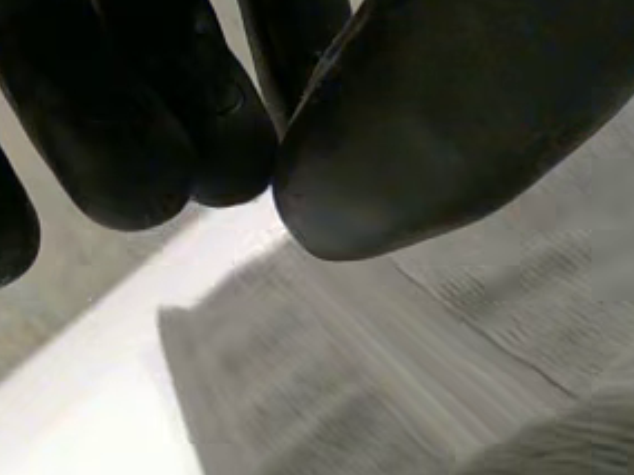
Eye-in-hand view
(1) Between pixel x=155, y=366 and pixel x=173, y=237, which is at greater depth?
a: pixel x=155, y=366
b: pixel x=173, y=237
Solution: b: pixel x=173, y=237
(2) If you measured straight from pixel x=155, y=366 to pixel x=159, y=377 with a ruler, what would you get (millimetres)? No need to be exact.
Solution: 16 mm
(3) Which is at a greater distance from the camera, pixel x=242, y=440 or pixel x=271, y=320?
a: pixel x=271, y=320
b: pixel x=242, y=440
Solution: a: pixel x=271, y=320
